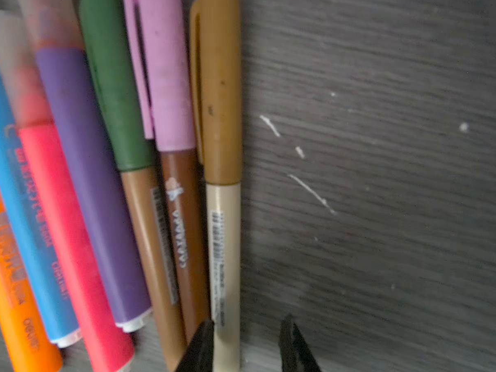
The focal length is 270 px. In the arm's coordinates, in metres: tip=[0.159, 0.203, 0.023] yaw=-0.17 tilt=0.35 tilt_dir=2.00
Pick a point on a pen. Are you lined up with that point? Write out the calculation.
Pen: at (224, 269)
Going straight down, the gripper lands at: (255, 303)
Offset right in the picture ≈ -0.009 m
Offset up in the picture ≈ 0.019 m
Picture right, in the arm's axes = (cos(yaw), sin(yaw)) = (cos(-0.17), sin(-0.17)) = (0.986, -0.169)
Picture up, in the arm's axes = (-sin(yaw), cos(yaw)) = (0.169, 0.986)
Move = offset right · picture right + offset up · picture up = -0.009 · (0.986, -0.169) + 0.019 · (0.169, 0.986) = (-0.006, 0.020) m
Goal = tip + move = (0.159, 0.203) + (-0.006, 0.020) = (0.153, 0.223) m
Distance to move = √((-0.006)² + 0.020²) = 0.021 m
Lined up (within 0.02 m)? 0.021 ≥ 0.02, so no
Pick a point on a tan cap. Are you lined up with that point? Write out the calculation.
Tan cap: at (221, 77)
Going straight down, the gripper lands at: (255, 303)
Offset right in the picture ≈ -0.009 m
Offset up in the picture ≈ 0.080 m
Picture right, in the arm's axes = (cos(yaw), sin(yaw)) = (cos(-0.17), sin(-0.17)) = (0.986, -0.169)
Picture up, in the arm's axes = (-sin(yaw), cos(yaw)) = (0.169, 0.986)
Move = offset right · picture right + offset up · picture up = -0.009 · (0.986, -0.169) + 0.080 · (0.169, 0.986) = (0.005, 0.080) m
Goal = tip + move = (0.159, 0.203) + (0.005, 0.080) = (0.164, 0.283) m
Distance to move = √(0.005² + 0.080²) = 0.080 m
Lined up (within 0.02 m)? 0.080 ≥ 0.02, so no
